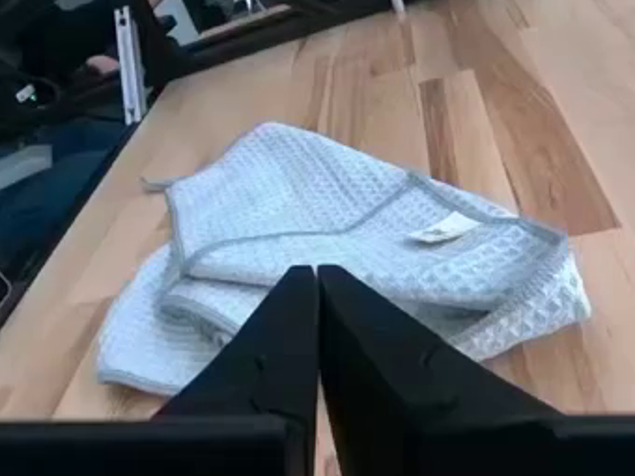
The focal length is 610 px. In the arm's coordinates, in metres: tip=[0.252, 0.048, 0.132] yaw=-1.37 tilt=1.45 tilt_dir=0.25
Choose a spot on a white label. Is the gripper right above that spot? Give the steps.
White label: pixel (454, 226)
Going straight down, the gripper lands: below the image
Gap right in the image ≈ 0.042 m
Gap up in the image ≈ 0.182 m
Image right, in the arm's axes = (cos(yaw), sin(yaw)) = (cos(-1.37), sin(-1.37)) = (0.199, -0.980)
Image up, in the arm's axes = (-sin(yaw), cos(yaw)) = (0.980, 0.199)
Move = gap right × image right + gap up × image up = 0.042 × (0.199, -0.980) + 0.182 × (0.980, 0.199) = (0.187, -0.005) m
Target = tip + move = (0.252, 0.048) + (0.187, -0.005) = (0.439, 0.043) m
Length of the move = √(0.187² + (-0.005)²) = 0.187 m
Lined up (within 0.02 m)? 0.187 ≥ 0.02, so no
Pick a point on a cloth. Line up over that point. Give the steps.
Cloth: pixel (297, 202)
Going straight down, the gripper lands: below the image
Gap right in the image ≈ -0.043 m
Gap up in the image ≈ 0.273 m
Image right, in the arm's axes = (cos(yaw), sin(yaw)) = (cos(-1.37), sin(-1.37)) = (0.199, -0.980)
Image up, in the arm's axes = (-sin(yaw), cos(yaw)) = (0.980, 0.199)
Move = gap right × image right + gap up × image up = -0.043 × (0.199, -0.980) + 0.273 × (0.980, 0.199) = (0.259, 0.096) m
Target = tip + move = (0.252, 0.048) + (0.259, 0.096) = (0.511, 0.144) m
Length of the move = √(0.259² + 0.096²) = 0.276 m
Already lined up (within 0.02 m)? 0.276 ≥ 0.02, so no
